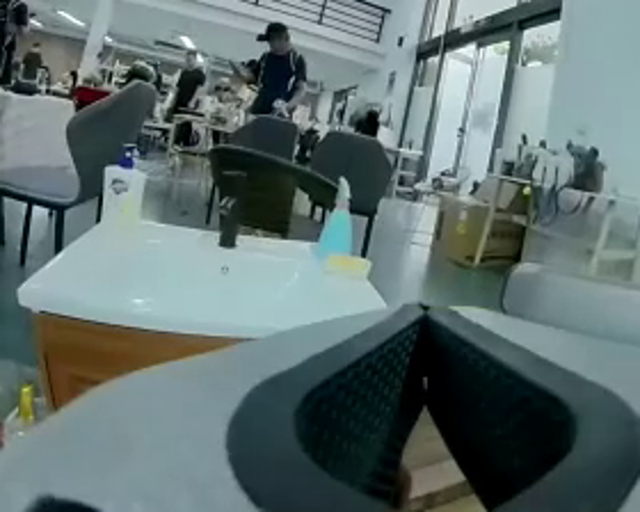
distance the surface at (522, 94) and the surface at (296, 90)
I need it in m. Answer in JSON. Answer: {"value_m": 2.42}
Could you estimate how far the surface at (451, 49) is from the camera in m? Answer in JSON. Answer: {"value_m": 4.15}
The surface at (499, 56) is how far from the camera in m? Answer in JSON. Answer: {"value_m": 3.22}
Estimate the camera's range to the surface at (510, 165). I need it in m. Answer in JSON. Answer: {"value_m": 2.06}
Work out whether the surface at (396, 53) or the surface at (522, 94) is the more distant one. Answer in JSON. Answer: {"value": "surface at (396, 53)"}
